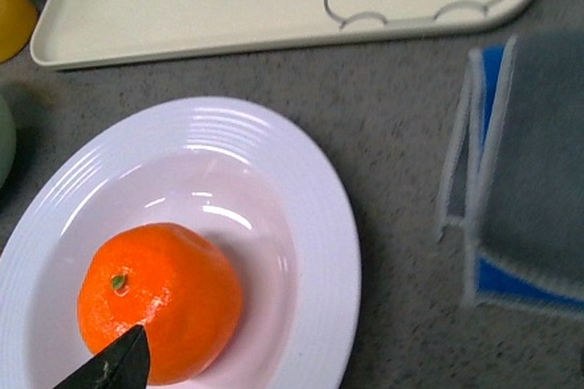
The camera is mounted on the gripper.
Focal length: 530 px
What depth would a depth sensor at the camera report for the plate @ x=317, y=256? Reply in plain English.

The depth is 9.1 in.

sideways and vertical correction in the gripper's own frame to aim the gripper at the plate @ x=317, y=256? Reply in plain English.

The gripper should go 0.2 in left and 2.4 in down.

